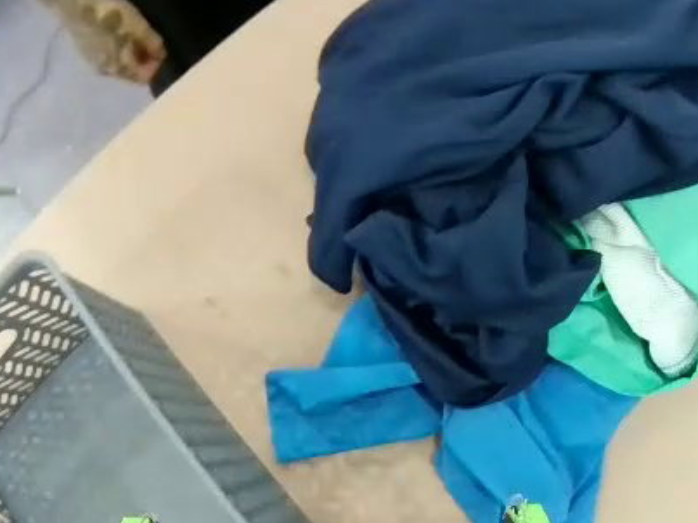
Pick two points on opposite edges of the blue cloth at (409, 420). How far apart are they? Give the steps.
Actual span ≈ 22.9 cm
Edge pixels: (268, 372), (599, 486)
Span in pixels = √((599 - 268)² + (486 - 372)²) = 350 px
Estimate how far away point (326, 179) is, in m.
0.324
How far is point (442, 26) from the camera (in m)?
0.299
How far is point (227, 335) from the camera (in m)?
0.444
